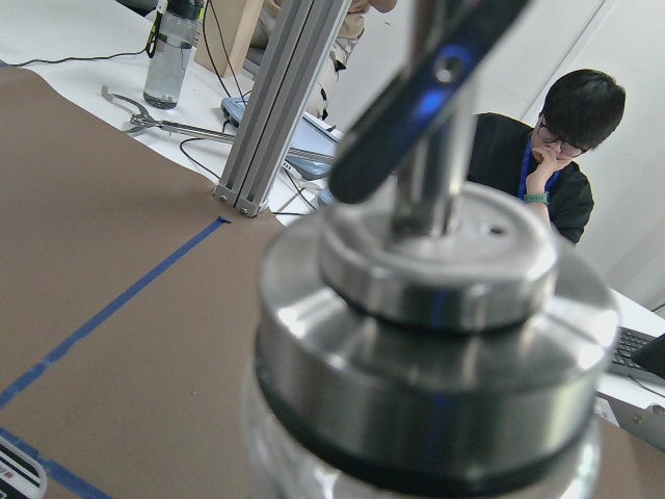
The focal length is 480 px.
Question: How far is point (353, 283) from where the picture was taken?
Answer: 0.118 metres, roughly.

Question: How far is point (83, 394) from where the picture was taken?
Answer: 0.380 metres, roughly.

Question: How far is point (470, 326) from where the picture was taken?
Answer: 0.112 metres, roughly.

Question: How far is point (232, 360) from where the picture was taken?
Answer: 0.464 metres, roughly.

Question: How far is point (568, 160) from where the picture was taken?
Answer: 1.323 metres, roughly.

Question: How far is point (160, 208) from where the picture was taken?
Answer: 0.587 metres, roughly.

